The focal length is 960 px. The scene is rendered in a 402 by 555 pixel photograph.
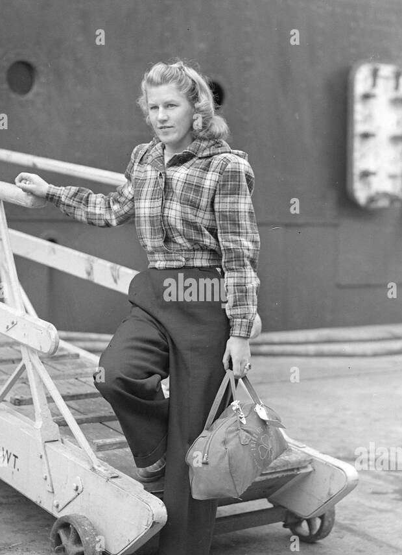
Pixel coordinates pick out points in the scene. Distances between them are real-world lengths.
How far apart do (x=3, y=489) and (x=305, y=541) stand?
1.31 m

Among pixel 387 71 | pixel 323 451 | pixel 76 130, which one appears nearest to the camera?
pixel 323 451

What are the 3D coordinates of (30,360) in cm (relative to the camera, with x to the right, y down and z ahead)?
(-60, 29, 336)

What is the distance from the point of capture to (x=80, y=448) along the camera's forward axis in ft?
10.9

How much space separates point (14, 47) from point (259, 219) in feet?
7.69

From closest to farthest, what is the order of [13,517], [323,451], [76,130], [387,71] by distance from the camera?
[13,517] < [323,451] < [76,130] < [387,71]

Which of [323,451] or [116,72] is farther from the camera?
[116,72]

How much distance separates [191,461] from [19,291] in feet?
3.48

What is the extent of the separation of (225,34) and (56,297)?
2500 millimetres

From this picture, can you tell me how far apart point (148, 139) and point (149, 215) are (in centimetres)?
414

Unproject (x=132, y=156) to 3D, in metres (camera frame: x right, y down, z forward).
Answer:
(-0.23, -0.40, 3.21)

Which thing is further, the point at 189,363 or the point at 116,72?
the point at 116,72

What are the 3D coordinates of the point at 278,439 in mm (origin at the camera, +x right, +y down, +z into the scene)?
(235, 489, 2892)

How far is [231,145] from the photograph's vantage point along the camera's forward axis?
7753 mm

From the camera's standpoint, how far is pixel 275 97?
7.82 metres

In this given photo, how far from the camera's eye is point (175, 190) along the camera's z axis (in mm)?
3017

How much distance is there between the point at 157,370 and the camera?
119 inches

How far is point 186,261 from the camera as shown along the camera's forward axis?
3.06m

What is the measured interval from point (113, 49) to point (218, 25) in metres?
0.97

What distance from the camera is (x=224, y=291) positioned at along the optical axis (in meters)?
3.06

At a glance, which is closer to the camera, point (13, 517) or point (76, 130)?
point (13, 517)

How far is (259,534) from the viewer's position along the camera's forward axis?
3761mm

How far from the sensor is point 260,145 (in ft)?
25.5
